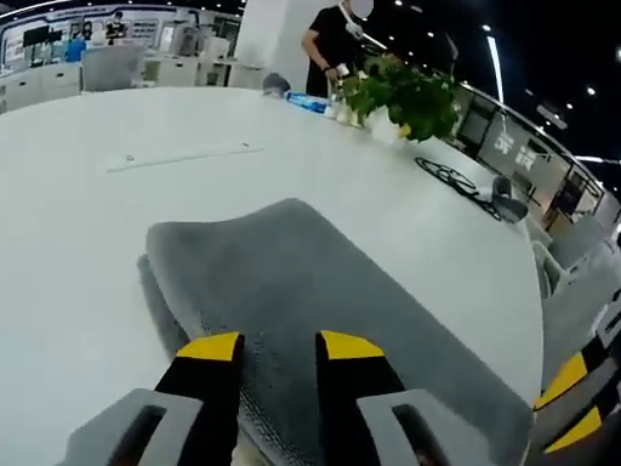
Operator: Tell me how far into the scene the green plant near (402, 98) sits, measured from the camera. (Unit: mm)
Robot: 630
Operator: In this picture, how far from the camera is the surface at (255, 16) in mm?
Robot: 2623
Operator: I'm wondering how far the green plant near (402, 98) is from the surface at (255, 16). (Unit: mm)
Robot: 3498
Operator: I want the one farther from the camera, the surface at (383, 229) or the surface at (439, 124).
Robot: surface at (439, 124)
